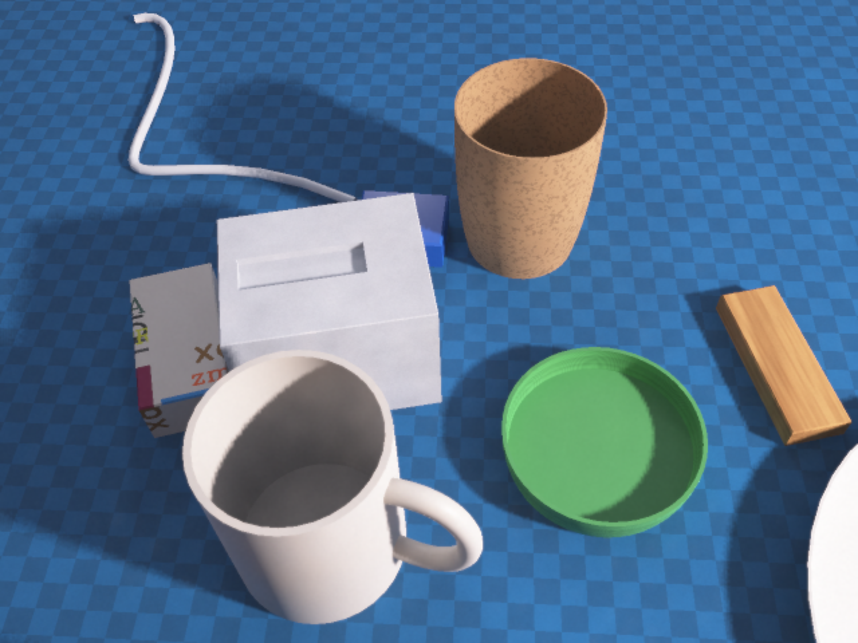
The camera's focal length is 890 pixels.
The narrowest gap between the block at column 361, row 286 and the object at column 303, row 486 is 2 cm.
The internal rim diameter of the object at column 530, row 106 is 7 cm.
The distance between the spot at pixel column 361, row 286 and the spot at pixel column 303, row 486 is 10 cm.
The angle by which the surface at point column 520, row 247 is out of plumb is 5 deg.
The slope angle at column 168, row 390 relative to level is 0 deg.
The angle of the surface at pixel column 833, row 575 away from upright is 65 deg.
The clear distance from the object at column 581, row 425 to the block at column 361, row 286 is 3 cm.
